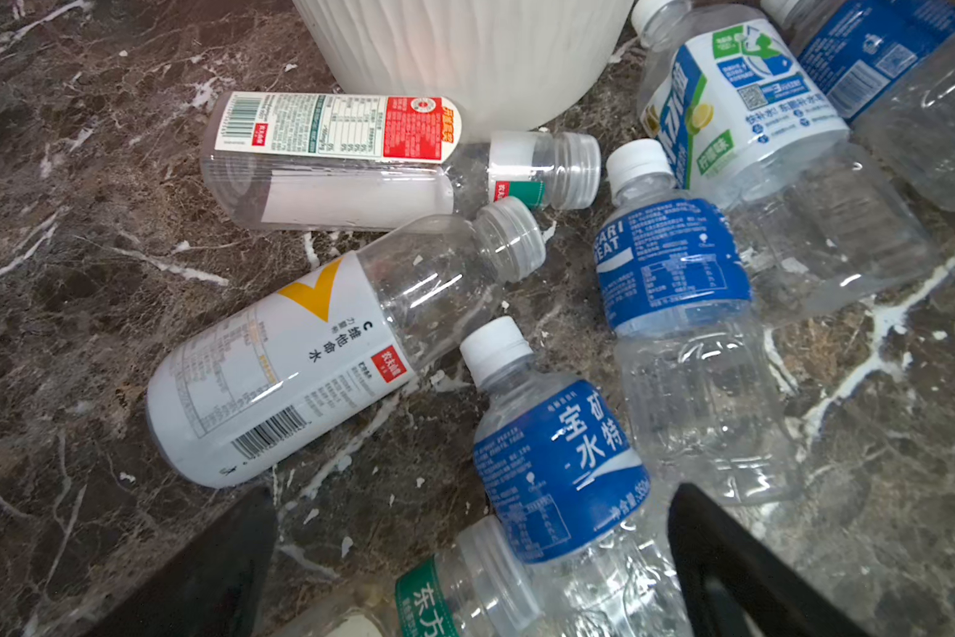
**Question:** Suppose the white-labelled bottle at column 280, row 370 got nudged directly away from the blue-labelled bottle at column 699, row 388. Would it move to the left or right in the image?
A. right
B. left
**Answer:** B.

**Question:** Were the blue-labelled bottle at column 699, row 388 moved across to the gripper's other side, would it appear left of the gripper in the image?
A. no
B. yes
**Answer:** B.

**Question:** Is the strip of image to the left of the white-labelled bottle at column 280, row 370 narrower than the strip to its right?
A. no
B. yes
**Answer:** B.

